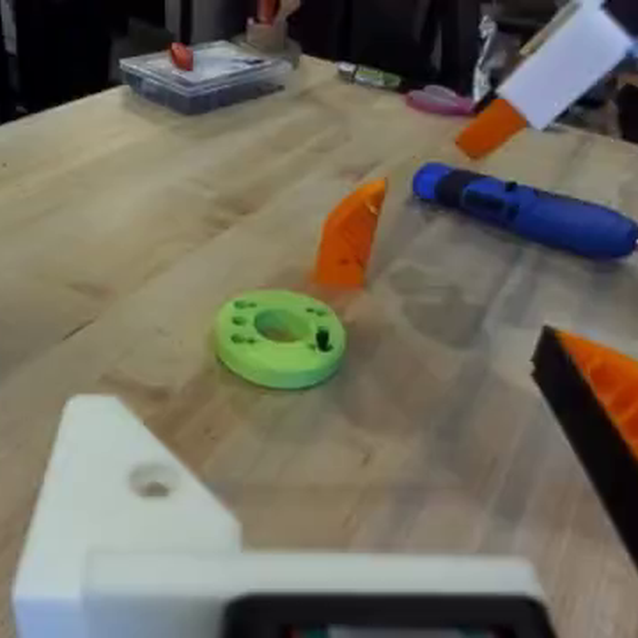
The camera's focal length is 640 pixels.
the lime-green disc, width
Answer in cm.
8.6
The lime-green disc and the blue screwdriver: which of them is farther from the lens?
blue screwdriver
